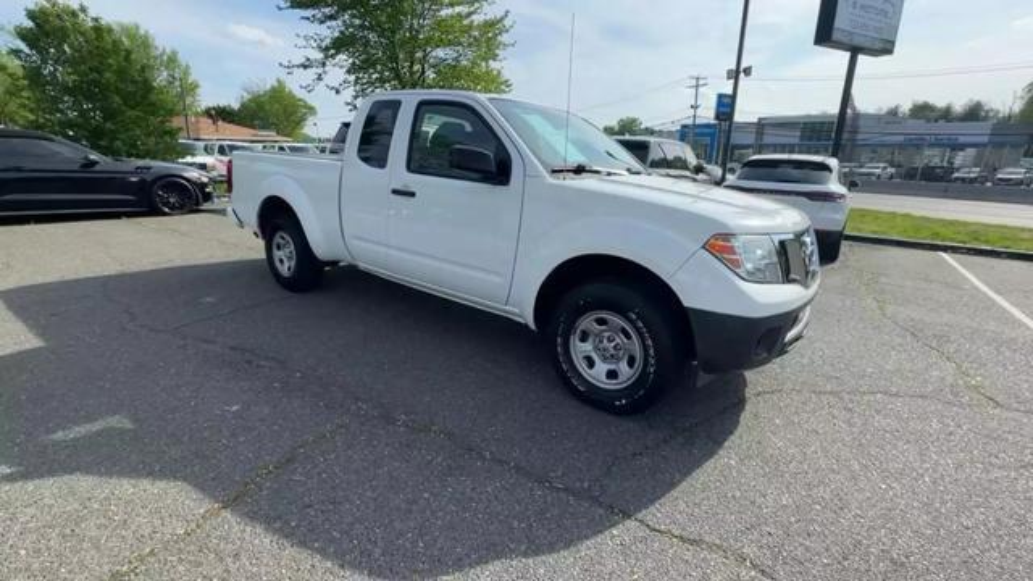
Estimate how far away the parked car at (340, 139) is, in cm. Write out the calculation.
Edge pixels: (344, 121), (334, 154)
Real size: about 38.2 cm
Size in pixels = sqrt((344 - 334)^2 + (154 - 121)^2) = 34 px
Focal length: about 540 px
Depth = focal length * real size / size in pixels = 540 * 38.2 / 34 = 606.7 cm
